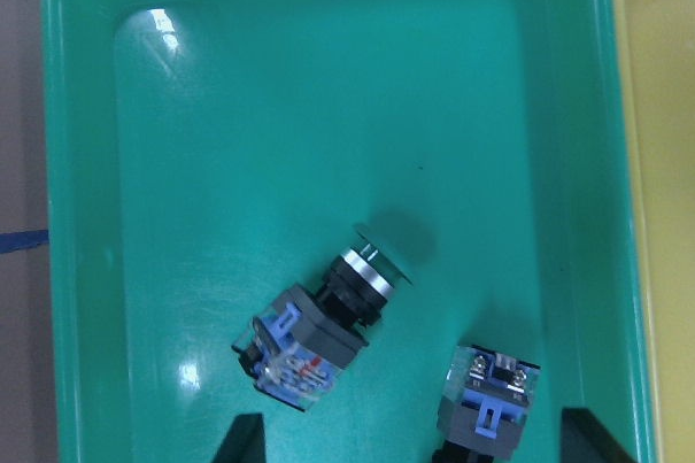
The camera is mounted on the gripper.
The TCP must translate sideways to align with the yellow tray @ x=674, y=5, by 13.7 cm right.
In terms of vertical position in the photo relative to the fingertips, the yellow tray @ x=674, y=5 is further up.
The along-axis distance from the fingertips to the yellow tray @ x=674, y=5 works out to 11.9 cm.
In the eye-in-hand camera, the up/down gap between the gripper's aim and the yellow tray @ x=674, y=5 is 15.8 cm up.
